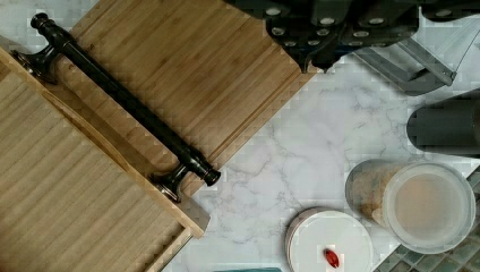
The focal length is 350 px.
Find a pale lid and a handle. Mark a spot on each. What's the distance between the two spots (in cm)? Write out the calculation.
Pale lid: pixel (422, 204), depth ≈ 39.0 cm
Handle: pixel (121, 102), depth ≈ 45.2 cm
Gap across the image ≈ 37.6 cm
Depth gap = 45.2 - 39.0 = 6.2 cm
Distance = √(gap across the image² + depth gap²) = √(37.6² + 6.2²) = 38.1 cm
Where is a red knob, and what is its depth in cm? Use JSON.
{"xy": [332, 258], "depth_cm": 45.3}
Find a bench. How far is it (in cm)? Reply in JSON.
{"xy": [294, 153], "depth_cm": 53.9}
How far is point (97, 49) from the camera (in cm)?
51.7
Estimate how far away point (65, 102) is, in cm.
43.5
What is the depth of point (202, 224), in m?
0.440
